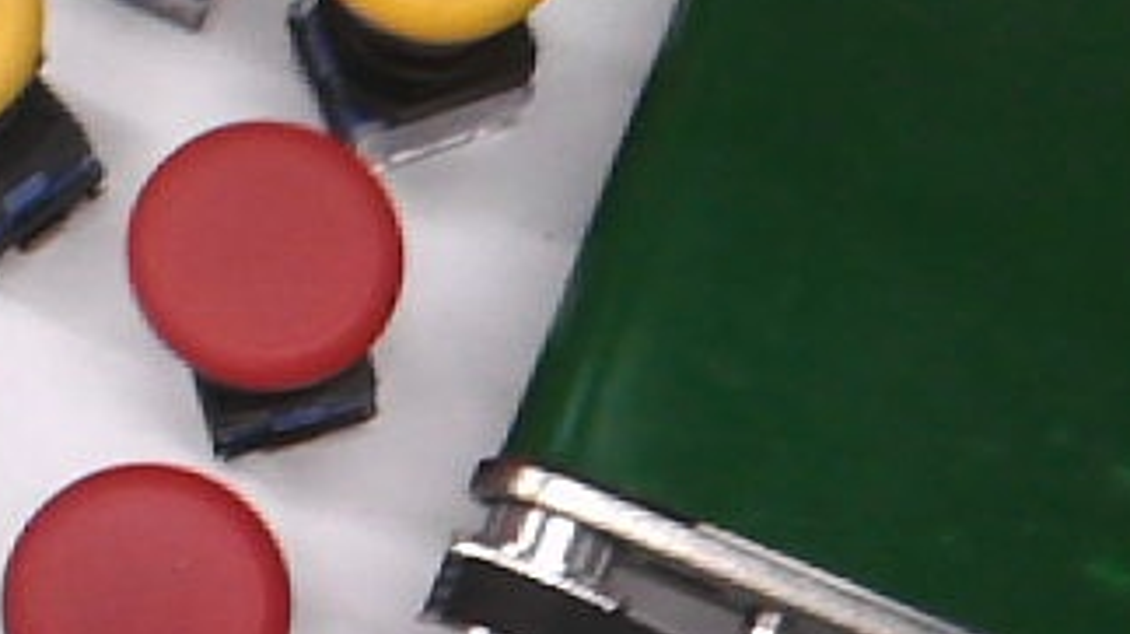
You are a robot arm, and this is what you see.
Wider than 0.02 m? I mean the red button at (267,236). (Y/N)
Y.
